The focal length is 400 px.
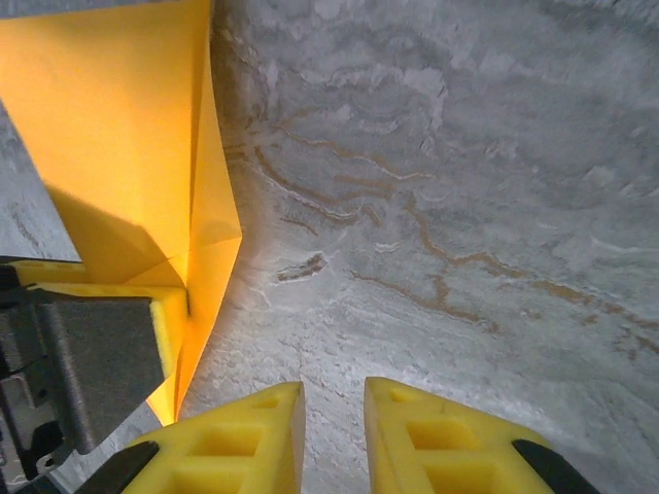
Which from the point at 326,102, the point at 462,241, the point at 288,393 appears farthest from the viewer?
the point at 326,102

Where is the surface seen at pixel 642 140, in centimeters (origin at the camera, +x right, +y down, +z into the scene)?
(6.6, -2.3, 8.5)

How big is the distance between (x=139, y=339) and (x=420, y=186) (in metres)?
0.115

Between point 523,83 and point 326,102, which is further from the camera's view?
point 326,102

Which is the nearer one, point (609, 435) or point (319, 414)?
point (609, 435)

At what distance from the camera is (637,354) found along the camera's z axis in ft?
0.291

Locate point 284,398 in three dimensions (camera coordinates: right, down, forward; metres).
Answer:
(-0.009, 0.030, 0.080)

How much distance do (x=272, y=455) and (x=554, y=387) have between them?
0.076 m

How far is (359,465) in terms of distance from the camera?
139 millimetres

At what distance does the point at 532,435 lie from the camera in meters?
0.065

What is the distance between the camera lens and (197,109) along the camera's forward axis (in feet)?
0.501

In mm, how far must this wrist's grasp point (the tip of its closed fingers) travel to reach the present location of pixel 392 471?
36

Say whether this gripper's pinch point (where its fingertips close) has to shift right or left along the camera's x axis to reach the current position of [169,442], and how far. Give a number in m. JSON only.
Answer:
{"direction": "left", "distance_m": 0.027}

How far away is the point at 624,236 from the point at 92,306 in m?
0.154

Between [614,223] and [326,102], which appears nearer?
[614,223]

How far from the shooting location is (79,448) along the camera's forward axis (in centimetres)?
14.0

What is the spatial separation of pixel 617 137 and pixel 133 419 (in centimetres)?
27.0

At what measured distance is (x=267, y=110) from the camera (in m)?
0.149

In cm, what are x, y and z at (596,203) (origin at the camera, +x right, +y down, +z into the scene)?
(6.0, -1.0, 9.1)

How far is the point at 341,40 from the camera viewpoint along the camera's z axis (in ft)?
0.417

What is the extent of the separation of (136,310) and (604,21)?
16.1cm

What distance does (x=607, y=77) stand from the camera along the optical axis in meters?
0.087

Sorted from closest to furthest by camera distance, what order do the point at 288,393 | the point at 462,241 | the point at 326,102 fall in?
1. the point at 288,393
2. the point at 462,241
3. the point at 326,102

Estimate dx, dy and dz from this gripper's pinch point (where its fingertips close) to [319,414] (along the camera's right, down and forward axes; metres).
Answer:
(-0.005, 0.026, 0.055)

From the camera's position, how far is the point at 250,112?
0.155 m

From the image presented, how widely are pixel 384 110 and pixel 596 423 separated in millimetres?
99

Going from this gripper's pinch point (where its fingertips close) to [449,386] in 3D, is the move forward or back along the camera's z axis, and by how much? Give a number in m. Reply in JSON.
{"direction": "forward", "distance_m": 0.023}
